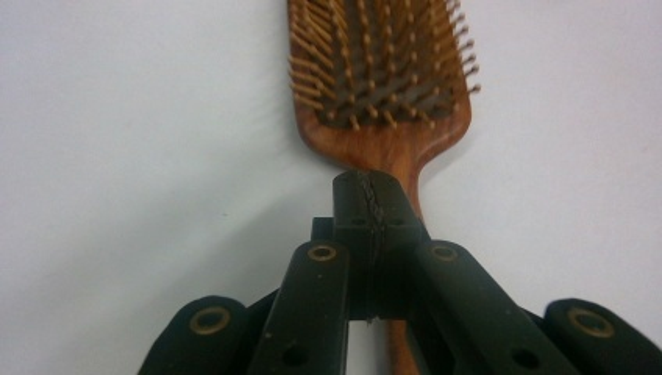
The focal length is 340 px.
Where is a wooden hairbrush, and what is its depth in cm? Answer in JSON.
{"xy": [380, 71], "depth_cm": 15.5}
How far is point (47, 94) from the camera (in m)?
0.17
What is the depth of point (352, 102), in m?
0.15
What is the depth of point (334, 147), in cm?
15.3
